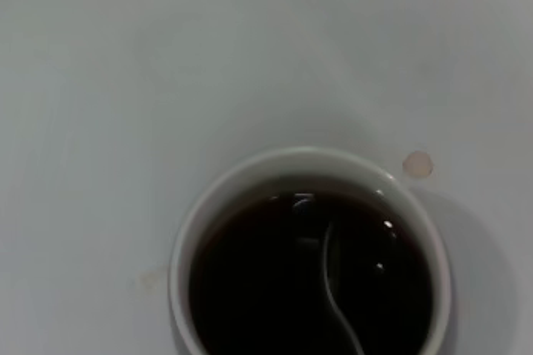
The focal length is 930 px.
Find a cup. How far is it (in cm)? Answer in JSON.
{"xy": [185, 269], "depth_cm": 29.0}
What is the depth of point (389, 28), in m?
0.394
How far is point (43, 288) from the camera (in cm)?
36.5
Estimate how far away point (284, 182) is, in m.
0.303
